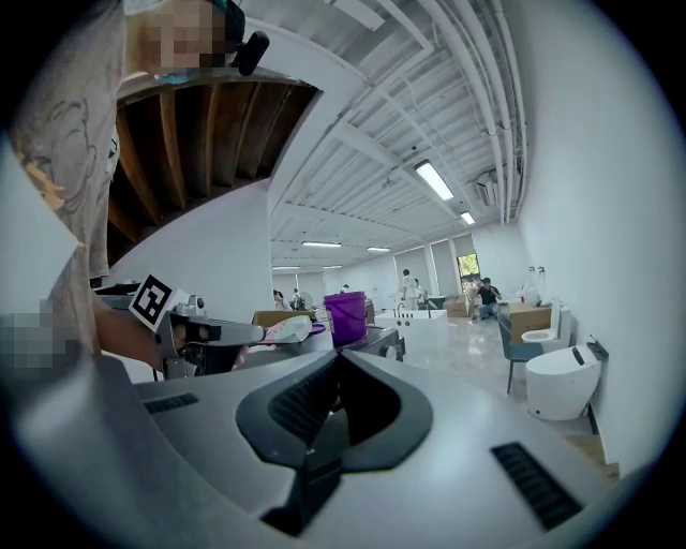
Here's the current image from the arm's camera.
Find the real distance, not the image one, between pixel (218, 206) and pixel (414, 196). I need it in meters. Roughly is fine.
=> 3.1
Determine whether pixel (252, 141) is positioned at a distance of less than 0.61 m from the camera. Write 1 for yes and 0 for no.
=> 0
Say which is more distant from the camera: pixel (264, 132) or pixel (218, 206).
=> pixel (218, 206)
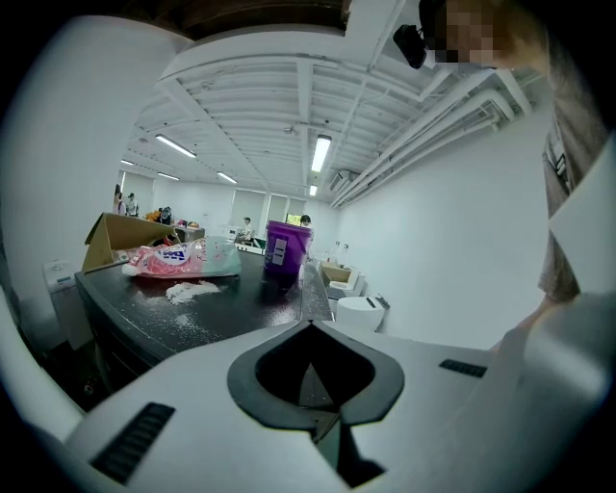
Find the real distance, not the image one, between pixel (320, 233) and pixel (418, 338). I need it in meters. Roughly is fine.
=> 3.7
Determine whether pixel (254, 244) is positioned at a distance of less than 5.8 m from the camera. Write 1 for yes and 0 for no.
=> 1
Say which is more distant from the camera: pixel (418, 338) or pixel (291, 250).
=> pixel (418, 338)
